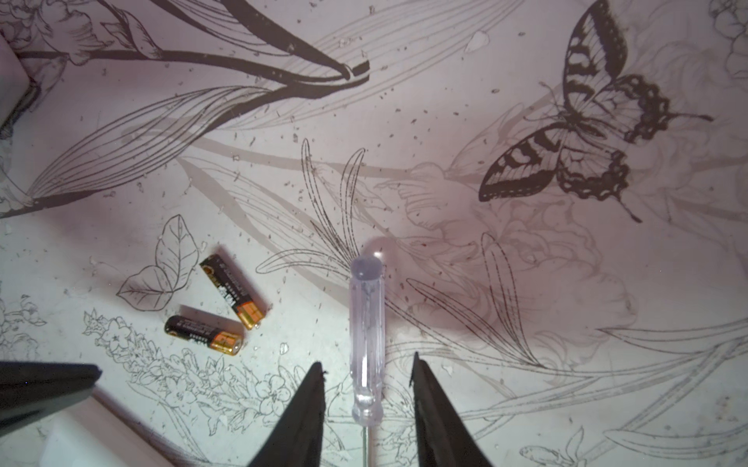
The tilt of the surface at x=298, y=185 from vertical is 90°.
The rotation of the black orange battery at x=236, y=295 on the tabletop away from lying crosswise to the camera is 49°.
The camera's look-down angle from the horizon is 80°.
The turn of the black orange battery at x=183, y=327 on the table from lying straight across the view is 13°.
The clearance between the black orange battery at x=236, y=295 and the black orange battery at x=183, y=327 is 0.011 m.
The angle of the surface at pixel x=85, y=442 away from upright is 80°.
